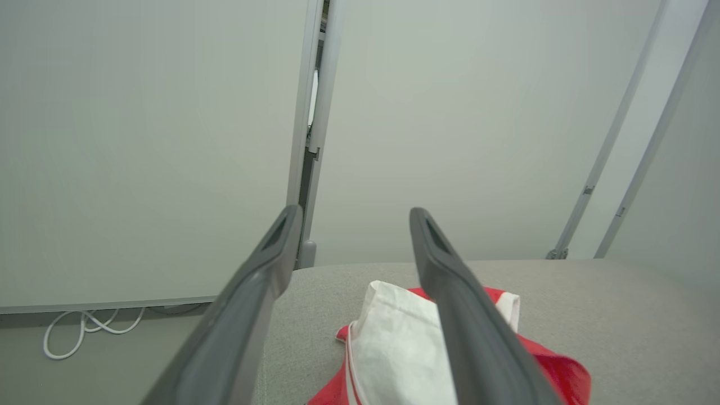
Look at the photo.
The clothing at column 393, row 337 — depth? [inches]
It's roughly 8.3 inches from the lens.

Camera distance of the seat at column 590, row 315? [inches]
Depth: 16.9 inches.

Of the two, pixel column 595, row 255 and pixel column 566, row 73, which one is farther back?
Pixel column 595, row 255 lies farther out.

